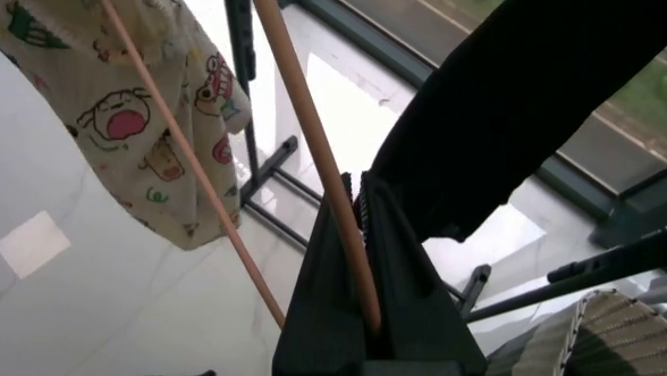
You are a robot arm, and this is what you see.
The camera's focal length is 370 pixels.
hey which is further back, the surface at (511, 347) or the surface at (74, 158)
(A) the surface at (511, 347)
(B) the surface at (74, 158)
B
Let me check the distance from the surface at (334, 64) to the surface at (511, 242).
(A) 3.7 in
(B) 16.7 in
(C) 7.8 in
(D) 35.6 in
D
70 in: is the surface at (511, 242) farther than that from the camera?
(A) No
(B) Yes
A
Give me the direct distance from the surface at (119, 300) to the surface at (74, 158).
(A) 19.0 in
(B) 40.7 in
(C) 87.1 in
A
Of the surface at (119, 300) and the surface at (644, 191), is the latter farther from the camera?
(A) Yes
(B) No
A
Compute the norm of the vector from the surface at (556, 172) to the surface at (644, 191).
(A) 5.0 in
(B) 9.9 in
(C) 19.5 in
(D) 38.7 in
B
